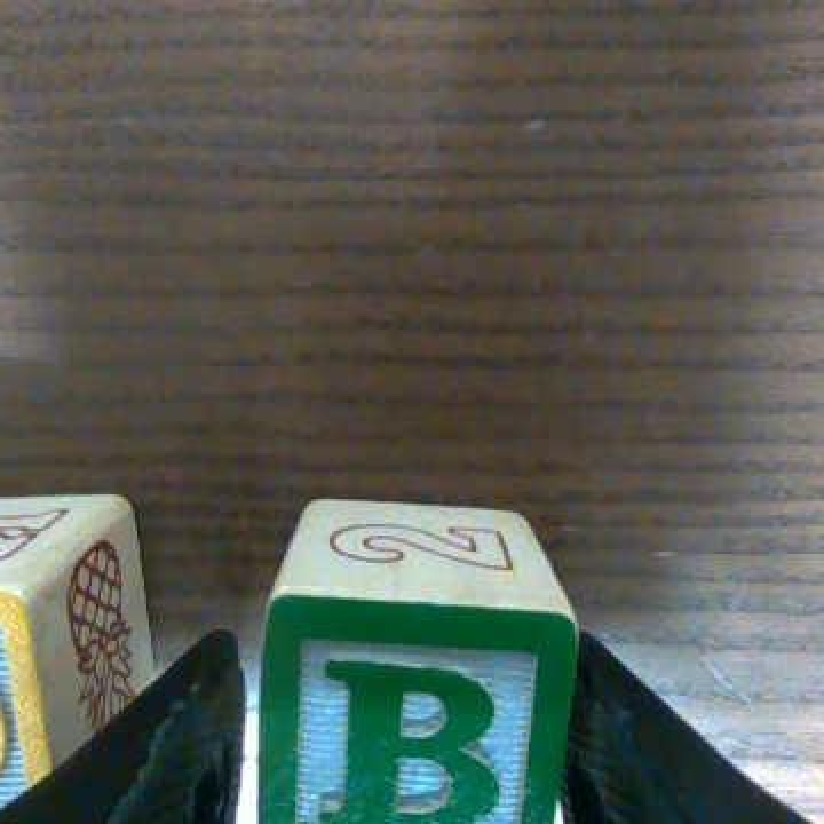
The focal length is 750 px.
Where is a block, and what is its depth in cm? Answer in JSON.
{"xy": [422, 628], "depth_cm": 7.5}
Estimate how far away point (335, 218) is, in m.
0.093
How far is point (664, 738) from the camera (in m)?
0.067
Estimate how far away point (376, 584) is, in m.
0.078
